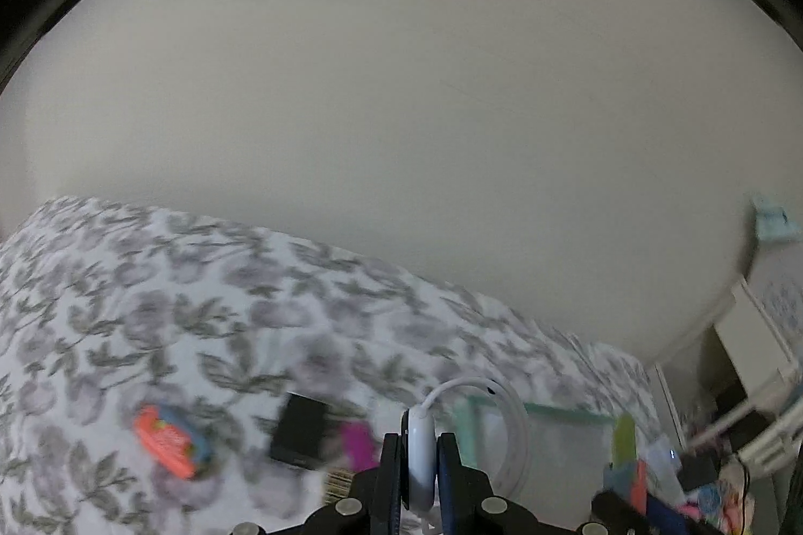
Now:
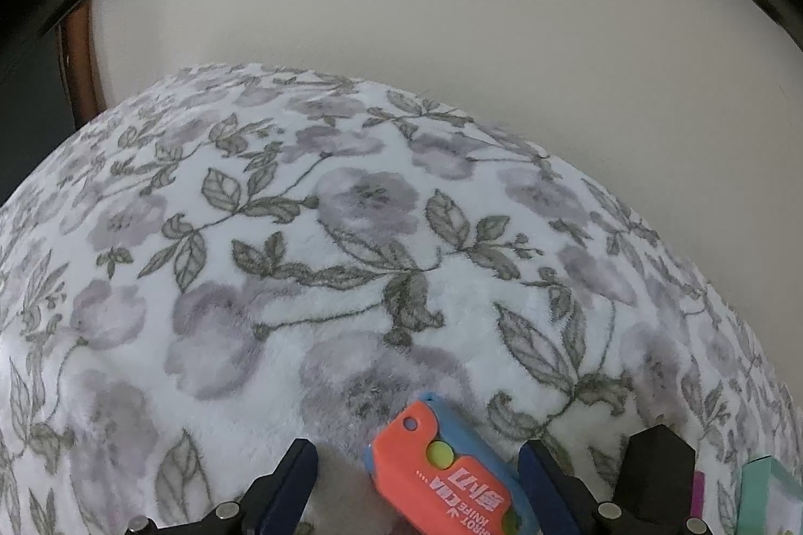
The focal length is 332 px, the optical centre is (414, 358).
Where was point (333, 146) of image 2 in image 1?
[131, 278]
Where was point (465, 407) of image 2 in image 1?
[182, 406]
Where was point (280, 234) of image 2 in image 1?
[106, 342]
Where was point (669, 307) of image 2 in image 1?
[350, 314]
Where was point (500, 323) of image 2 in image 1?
[202, 362]
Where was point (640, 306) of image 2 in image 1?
[314, 323]
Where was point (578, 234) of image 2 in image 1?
[269, 291]
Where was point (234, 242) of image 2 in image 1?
[88, 351]
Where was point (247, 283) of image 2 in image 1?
[95, 370]
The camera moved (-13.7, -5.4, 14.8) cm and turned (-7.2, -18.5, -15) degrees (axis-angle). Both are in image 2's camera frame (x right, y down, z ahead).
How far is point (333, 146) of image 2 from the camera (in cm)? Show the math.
Same point in image 1: (131, 278)
Lens distortion: too large to triangulate
Estimated depth ~ 19.5 cm
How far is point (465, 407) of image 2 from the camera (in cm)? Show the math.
Same point in image 1: (182, 406)
Lens distortion: too large to triangulate
Estimated depth ~ 13.7 cm
